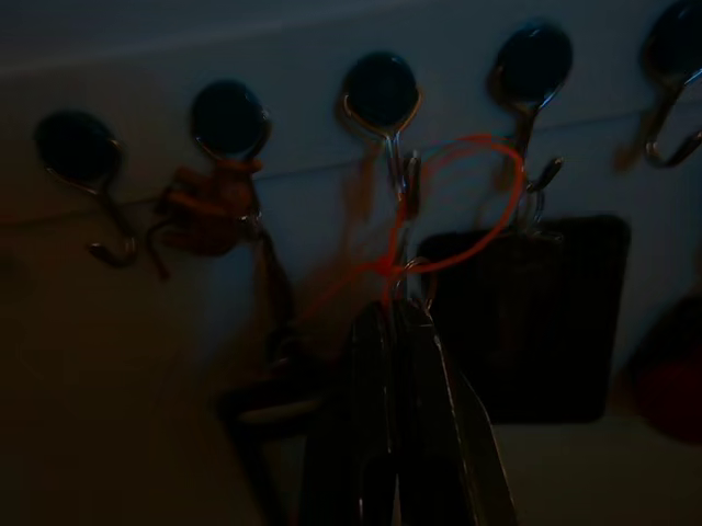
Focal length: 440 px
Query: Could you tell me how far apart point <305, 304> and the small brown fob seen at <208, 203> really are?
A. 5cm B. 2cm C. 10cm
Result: A
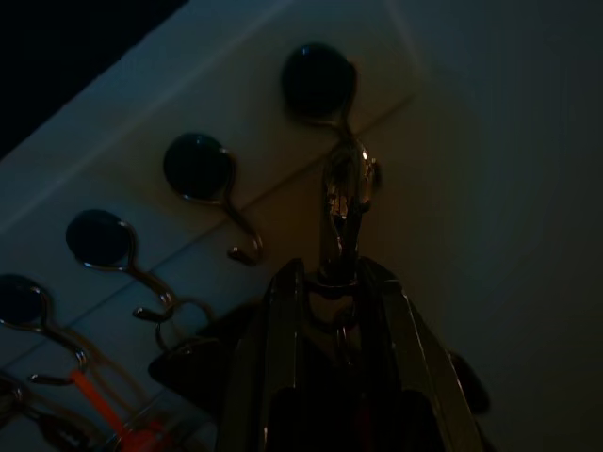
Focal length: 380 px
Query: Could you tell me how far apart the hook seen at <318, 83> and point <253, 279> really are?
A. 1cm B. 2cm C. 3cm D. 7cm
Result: D
